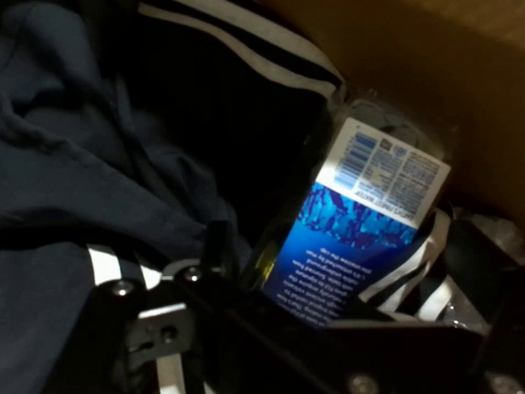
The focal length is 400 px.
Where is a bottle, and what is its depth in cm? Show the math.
Location: (356, 229)
Edge pixels: (311, 184), (409, 243)
Apparent size = sqrt((409 - 311)^2 + (243 - 184)^2) = 114 px
Real size ≈ 5.0 cm
Distance from the camera = focal length * real size / apparent size = 400 * 5.0 / 114 = 17.5 cm
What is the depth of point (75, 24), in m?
0.163
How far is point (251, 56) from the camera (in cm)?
20.3
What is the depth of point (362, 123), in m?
0.165
